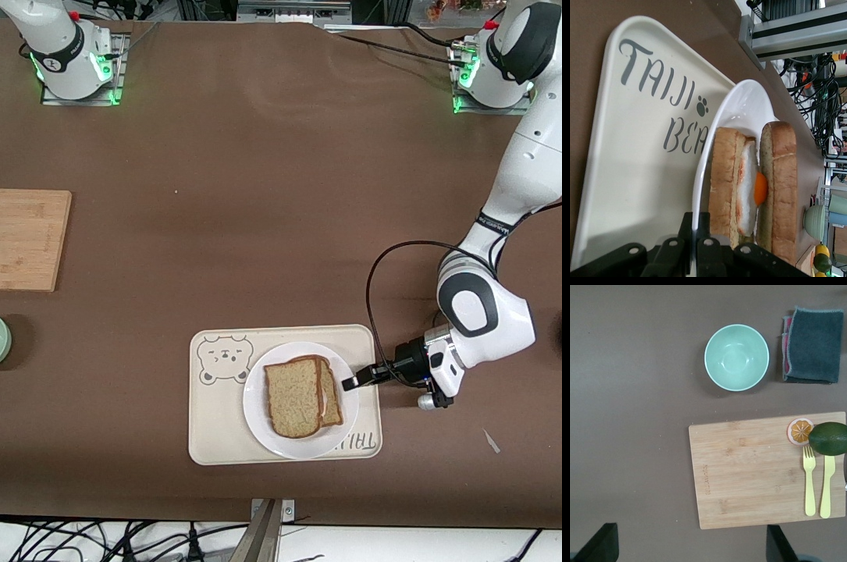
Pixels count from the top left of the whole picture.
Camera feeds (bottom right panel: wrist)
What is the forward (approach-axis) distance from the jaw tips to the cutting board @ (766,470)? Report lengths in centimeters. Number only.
38.1
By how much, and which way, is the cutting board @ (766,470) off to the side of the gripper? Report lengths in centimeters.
13.4 right
